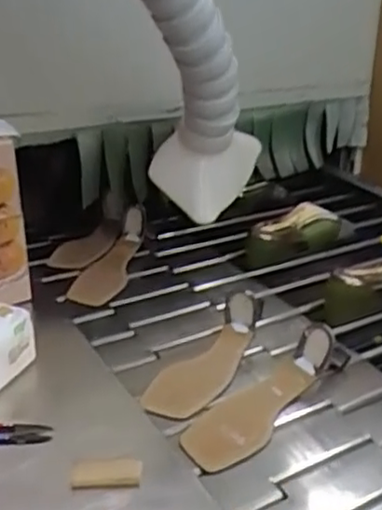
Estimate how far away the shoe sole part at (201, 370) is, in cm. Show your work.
Endpoints: (261, 300), (155, 414)
Actual span ≈ 19.7 cm
Apparent span = sqrt((261 - 155)^2 + (414 - 300)^2) = 156 px
Focal length ≈ 650 px
Depth = focal length * actual span / apparent span = 650 * 19.7 / 156 = 82.1 cm
